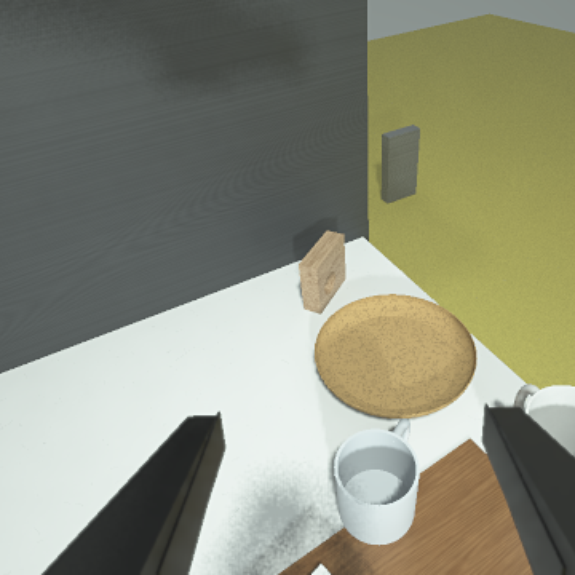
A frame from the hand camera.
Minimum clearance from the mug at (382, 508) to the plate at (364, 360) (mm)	26
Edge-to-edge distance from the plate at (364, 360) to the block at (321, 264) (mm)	31
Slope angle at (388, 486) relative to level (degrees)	0
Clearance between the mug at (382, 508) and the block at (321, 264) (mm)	236
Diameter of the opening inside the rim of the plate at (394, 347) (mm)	202
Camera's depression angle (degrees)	40
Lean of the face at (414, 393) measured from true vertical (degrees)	90
